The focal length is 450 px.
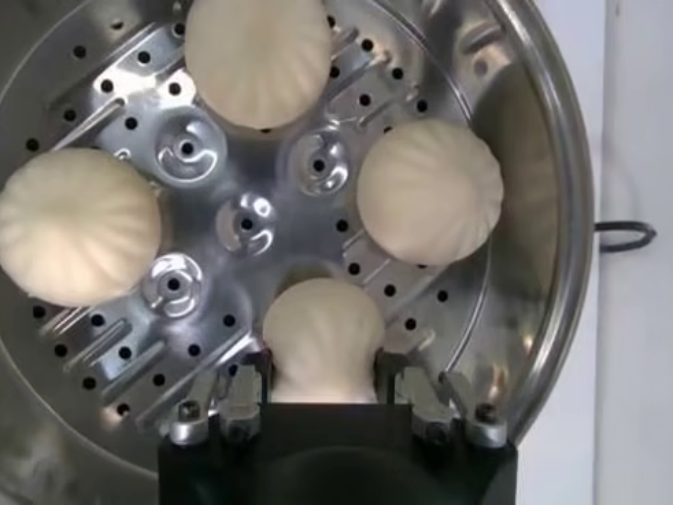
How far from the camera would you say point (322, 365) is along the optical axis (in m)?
0.22

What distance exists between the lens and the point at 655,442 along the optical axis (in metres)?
0.45

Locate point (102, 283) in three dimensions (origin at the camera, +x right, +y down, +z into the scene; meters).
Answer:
(-0.107, 0.014, 0.197)

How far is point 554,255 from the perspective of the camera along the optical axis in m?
0.20

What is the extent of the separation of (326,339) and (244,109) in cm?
12.2

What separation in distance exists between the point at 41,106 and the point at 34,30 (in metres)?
0.04

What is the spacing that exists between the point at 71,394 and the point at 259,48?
0.20 meters

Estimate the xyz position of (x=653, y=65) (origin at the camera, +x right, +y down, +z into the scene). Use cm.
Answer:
(29.4, -17.5, 44.2)

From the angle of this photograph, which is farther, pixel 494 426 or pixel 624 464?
pixel 624 464

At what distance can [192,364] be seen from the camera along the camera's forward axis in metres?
0.24

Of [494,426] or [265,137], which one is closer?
[494,426]

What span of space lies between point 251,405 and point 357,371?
0.273 feet

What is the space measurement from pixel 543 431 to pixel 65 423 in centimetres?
40.5

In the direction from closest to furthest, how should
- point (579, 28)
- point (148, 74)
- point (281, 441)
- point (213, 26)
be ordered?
1. point (281, 441)
2. point (213, 26)
3. point (148, 74)
4. point (579, 28)

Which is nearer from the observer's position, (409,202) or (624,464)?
(409,202)

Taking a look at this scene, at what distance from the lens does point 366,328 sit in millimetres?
230

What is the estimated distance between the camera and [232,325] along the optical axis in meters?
0.24

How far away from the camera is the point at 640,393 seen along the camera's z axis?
44.7 cm

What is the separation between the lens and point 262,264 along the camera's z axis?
24.2 cm

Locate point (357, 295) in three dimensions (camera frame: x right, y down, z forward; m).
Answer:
(0.010, 0.023, 0.236)

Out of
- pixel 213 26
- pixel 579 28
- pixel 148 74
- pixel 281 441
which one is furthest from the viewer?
pixel 579 28

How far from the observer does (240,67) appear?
0.689 feet

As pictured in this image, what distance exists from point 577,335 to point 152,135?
40.8 cm
